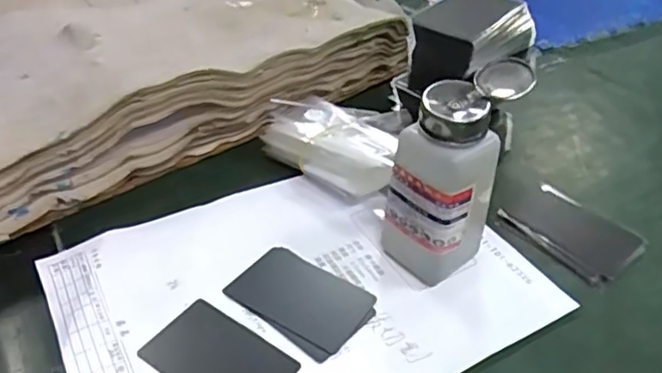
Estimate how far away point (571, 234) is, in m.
0.452
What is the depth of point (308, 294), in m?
0.397
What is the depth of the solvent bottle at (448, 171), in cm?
38.9
